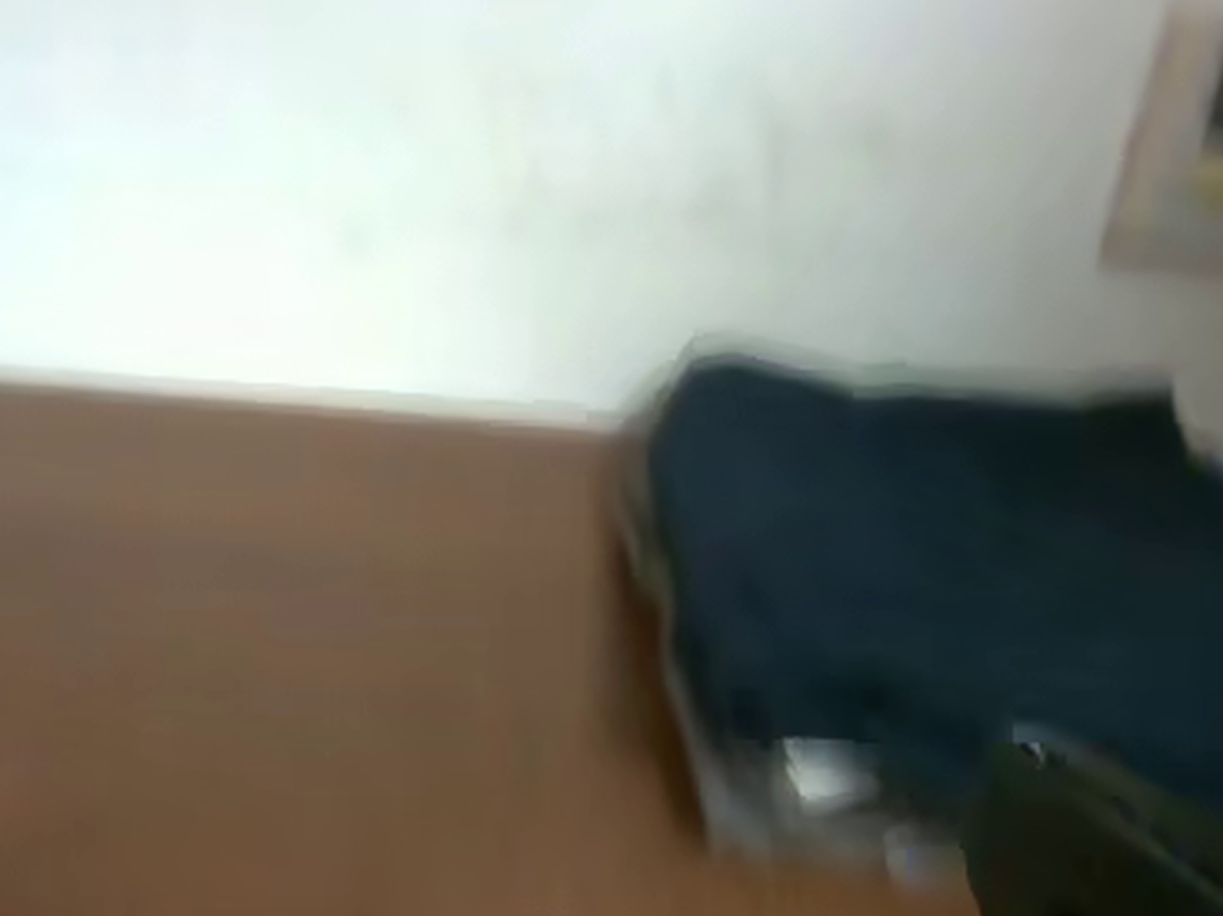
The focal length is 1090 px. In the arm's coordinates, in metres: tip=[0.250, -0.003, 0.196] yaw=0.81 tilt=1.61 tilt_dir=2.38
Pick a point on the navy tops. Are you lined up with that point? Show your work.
Navy tops: at (981, 584)
Where the gripper would land if lowered vertically: below the picture
Offset right in the picture ~ 0.202 m
Offset up in the picture ~ 0.277 m
Picture right, in the arm's axes = (cos(yaw), sin(yaw)) = (cos(0.81), sin(0.81)) = (0.689, 0.724)
Picture up, in the arm's axes = (-sin(yaw), cos(yaw)) = (-0.724, 0.689)
Move = offset right * picture right + offset up * picture up = 0.202 * (0.689, 0.724) + 0.277 * (-0.724, 0.689) = (-0.061, 0.337) m
New position = tip + move = (0.250, -0.003) + (-0.061, 0.337) = (0.189, 0.334) m
Length of the move = sqrt((-0.061)**2 + 0.337**2) = 0.342 m
Lined up (within 0.02 m)? 0.342 >= 0.02, so no
